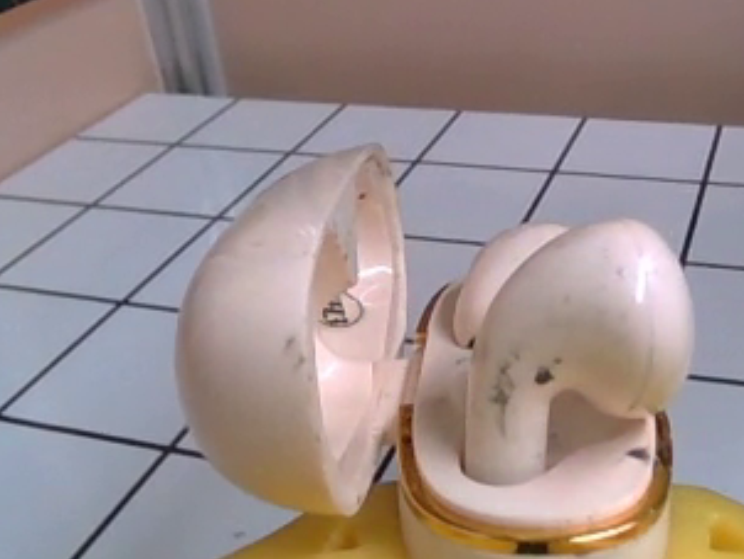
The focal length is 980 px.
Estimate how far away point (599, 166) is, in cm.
66.3
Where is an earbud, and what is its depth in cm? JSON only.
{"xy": [594, 323], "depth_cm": 7.0}
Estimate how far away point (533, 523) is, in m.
0.072
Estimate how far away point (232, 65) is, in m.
0.892
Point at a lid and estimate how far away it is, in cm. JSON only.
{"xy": [294, 311], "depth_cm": 7.5}
